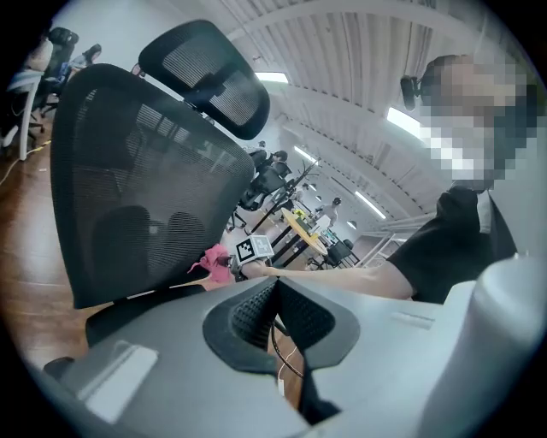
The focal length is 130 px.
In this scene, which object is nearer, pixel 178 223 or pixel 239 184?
pixel 178 223

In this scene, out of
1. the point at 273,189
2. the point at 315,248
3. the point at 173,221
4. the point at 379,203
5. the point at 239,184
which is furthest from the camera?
the point at 379,203

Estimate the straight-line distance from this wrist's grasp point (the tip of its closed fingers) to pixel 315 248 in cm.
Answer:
148.5

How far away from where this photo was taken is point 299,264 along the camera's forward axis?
2.694 m

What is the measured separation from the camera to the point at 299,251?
1.963 meters

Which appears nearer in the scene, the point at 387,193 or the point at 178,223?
the point at 178,223

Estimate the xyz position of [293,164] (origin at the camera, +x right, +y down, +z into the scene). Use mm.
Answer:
(638, -1773, 4205)

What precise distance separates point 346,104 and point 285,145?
8.939 feet

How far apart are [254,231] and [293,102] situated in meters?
3.383

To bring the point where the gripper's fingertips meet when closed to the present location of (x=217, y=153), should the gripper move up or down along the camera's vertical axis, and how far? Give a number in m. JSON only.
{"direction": "up", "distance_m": 0.221}

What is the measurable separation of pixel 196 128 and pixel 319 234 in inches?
66.38

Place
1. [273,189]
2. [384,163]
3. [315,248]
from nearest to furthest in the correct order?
[315,248], [273,189], [384,163]

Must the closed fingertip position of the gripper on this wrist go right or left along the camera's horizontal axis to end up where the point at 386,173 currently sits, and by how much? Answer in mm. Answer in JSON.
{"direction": "right", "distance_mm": 2587}

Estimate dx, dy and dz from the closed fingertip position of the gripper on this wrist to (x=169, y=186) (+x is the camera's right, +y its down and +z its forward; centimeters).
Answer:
(-24.2, -12.1, 12.6)

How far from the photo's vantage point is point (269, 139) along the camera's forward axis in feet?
12.899

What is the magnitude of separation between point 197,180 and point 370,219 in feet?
16.142

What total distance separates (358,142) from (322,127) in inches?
42.80

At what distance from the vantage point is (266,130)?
12.045 ft

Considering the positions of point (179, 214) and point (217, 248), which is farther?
point (217, 248)

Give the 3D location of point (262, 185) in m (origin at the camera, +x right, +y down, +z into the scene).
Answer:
(-0.167, -0.431, 1.739)

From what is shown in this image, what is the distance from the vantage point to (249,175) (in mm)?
424

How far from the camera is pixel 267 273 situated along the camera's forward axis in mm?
304

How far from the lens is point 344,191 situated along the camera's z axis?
13.151 ft

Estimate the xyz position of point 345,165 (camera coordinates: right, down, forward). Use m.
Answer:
(1.978, -1.425, 3.205)

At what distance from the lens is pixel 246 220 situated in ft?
8.043

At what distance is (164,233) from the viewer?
0.820 feet

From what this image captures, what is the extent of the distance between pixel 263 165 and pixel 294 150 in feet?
9.784
